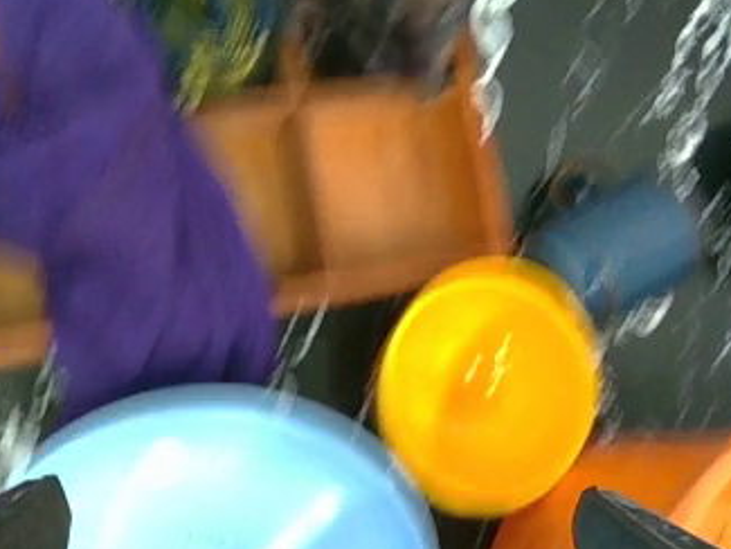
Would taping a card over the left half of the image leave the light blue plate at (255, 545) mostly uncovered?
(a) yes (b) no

(b)

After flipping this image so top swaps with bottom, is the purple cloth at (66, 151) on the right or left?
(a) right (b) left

(b)

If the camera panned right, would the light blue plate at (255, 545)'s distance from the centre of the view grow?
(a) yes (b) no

(a)

